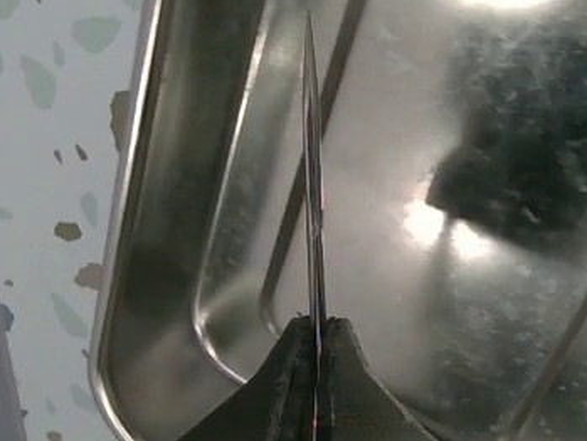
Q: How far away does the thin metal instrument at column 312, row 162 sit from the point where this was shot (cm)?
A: 19.7 cm
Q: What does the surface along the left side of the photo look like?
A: It is a pale surface with scattered grey-green and brown flecks.
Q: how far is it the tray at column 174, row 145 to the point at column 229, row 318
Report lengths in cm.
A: 7.4 cm
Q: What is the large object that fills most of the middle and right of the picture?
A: It is a shiny metal tray with a rounded corner.
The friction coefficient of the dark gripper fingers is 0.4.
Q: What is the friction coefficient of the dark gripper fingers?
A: 0.4
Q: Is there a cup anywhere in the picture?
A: No, there isn't.
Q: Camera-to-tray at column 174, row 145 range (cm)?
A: 19.3 cm
